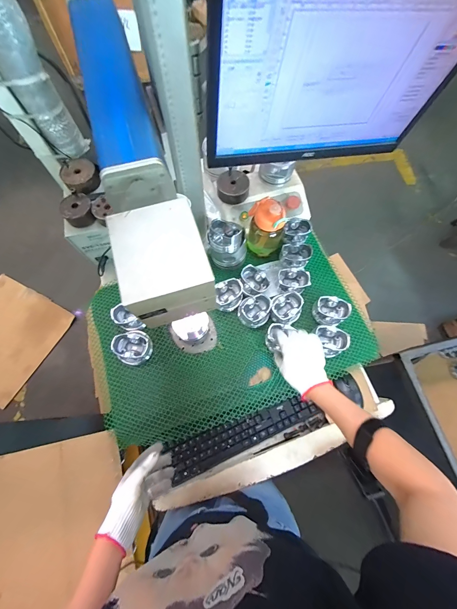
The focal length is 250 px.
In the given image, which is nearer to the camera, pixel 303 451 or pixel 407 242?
pixel 303 451

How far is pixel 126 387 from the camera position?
592 mm

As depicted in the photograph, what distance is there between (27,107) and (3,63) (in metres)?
0.079

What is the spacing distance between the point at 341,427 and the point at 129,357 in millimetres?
451

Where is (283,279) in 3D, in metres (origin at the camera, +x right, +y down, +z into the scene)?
(0.151, -0.069, 0.684)

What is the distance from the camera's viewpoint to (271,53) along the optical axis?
0.367 meters

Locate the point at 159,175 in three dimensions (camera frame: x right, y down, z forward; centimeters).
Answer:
(-9.6, -18.1, 35.2)

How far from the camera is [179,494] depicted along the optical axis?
0.588 meters

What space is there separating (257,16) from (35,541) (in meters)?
1.320

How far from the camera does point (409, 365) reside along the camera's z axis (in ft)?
2.378

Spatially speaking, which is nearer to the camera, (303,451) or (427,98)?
(427,98)

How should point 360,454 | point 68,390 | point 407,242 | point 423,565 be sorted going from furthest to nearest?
point 407,242
point 68,390
point 360,454
point 423,565

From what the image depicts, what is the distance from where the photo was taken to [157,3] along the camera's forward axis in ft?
0.978

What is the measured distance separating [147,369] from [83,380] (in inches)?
40.39

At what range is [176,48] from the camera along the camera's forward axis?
34.4 centimetres

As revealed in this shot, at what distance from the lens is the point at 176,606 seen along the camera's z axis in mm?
202

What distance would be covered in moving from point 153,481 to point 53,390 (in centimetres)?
113.0

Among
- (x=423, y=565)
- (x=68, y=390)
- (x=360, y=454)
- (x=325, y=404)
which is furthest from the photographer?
(x=68, y=390)

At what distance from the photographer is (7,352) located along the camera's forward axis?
129.8 centimetres

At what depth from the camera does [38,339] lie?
4.419ft

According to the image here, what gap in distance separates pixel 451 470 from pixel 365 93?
863 mm

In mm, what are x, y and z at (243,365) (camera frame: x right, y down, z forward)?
(36, 147, 611)

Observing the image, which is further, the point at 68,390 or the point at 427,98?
the point at 68,390
